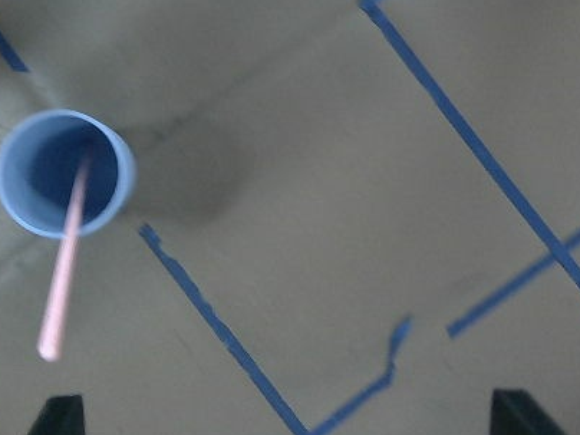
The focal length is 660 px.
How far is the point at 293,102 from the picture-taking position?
19.69 inches

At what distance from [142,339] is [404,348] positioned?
199 mm

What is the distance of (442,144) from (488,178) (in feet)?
0.142

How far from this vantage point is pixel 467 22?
50.2cm

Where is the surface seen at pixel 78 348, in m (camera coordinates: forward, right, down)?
(0.506, -0.162, 0.100)

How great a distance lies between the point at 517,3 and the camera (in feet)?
1.651

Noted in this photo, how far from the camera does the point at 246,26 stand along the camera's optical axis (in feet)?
1.619

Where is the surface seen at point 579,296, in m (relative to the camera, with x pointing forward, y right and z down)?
(0.524, 0.217, 0.059)

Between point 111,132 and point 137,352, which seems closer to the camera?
point 111,132

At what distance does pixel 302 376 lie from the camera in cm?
51.8

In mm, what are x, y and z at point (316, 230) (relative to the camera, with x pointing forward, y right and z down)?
(509, 20, 10)

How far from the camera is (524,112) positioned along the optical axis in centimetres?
51.0

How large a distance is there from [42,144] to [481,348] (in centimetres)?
35.5

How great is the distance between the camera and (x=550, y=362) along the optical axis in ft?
1.729

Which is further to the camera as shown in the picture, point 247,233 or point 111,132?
point 247,233

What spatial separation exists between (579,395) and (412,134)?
9.22 inches

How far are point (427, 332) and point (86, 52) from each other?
33.5 cm

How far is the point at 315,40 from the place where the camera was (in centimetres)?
49.7

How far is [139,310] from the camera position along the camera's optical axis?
0.507m

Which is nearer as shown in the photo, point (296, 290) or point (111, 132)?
point (111, 132)

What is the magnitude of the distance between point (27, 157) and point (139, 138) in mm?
94
